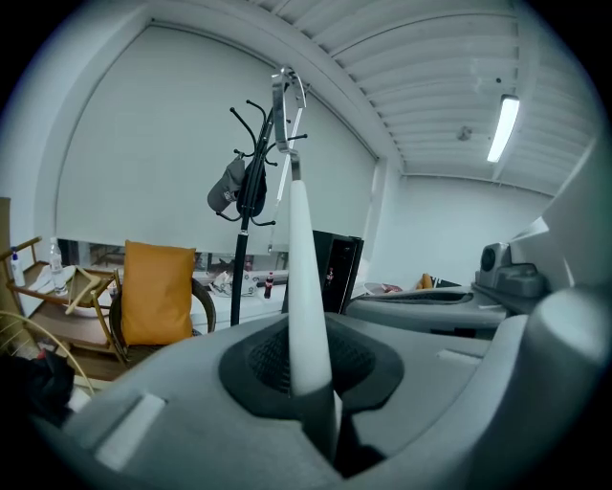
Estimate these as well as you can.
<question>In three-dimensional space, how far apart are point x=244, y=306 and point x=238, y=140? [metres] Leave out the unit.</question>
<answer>1.262</answer>
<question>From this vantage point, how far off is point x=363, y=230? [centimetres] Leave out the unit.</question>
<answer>240.2</answer>
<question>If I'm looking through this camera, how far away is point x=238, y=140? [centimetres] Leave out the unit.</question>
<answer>87.6</answer>
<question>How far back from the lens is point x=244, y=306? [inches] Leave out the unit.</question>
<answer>39.9</answer>
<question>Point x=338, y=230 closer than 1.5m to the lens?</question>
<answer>No.</answer>
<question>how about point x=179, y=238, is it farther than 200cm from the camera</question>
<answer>No.</answer>
